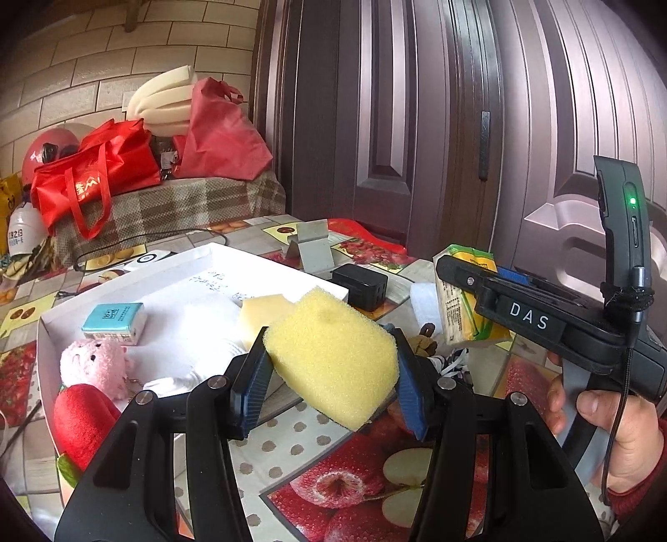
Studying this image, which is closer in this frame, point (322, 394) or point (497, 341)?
point (322, 394)

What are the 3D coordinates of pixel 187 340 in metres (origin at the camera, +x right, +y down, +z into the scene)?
(-0.144, 0.068, 0.225)

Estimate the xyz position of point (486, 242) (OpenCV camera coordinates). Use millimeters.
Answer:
(309, -62, 437)

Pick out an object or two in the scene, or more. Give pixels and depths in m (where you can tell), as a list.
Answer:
- grey stand (313,250): 0.394 m
- fruit-patterned tablecloth (334,492): 0.113 m
- yellow sponge (332,359): 0.096 m
- white tray (46,334)
- black box (361,286): 0.303 m

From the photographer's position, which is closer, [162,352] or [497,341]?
[497,341]

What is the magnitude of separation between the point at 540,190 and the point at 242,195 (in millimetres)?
765

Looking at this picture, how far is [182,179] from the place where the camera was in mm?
615

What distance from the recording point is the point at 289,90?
681 millimetres

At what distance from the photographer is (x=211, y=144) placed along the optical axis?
583 mm

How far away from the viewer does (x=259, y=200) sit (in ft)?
2.324

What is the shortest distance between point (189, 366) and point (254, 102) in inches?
36.94

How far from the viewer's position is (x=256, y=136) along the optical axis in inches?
25.54

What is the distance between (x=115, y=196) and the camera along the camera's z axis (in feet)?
1.528

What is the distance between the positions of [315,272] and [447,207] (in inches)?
12.15

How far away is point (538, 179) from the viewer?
40.5cm

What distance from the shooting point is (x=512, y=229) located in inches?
18.88

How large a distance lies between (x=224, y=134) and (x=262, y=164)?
145mm

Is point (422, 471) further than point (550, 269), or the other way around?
point (550, 269)
